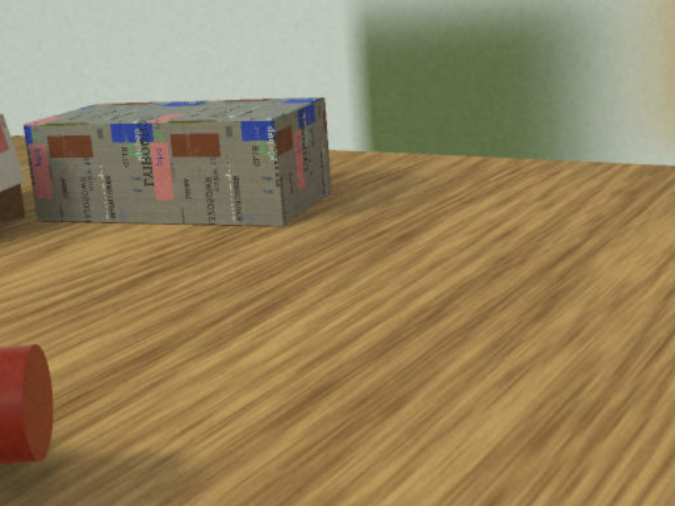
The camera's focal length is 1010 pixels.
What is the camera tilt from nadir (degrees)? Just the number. 74
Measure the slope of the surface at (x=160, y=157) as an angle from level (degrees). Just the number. 90
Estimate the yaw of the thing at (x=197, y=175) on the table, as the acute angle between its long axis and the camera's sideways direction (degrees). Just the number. 19
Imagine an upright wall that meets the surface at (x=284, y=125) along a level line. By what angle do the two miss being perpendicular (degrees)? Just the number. 90
